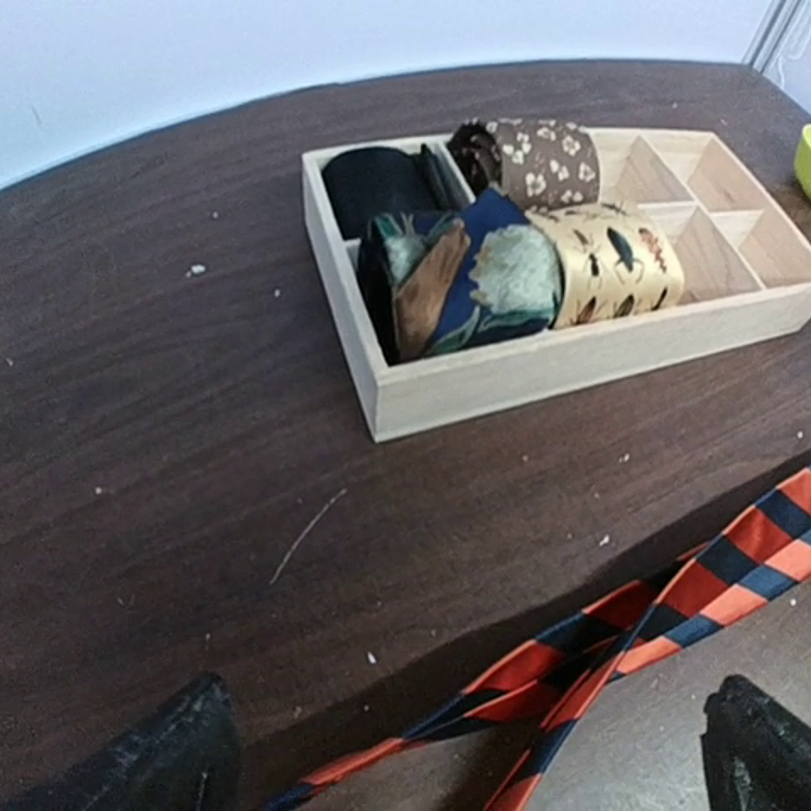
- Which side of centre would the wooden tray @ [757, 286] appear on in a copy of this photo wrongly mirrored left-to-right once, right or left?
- Left.
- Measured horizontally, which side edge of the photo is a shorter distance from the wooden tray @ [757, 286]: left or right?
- Right.
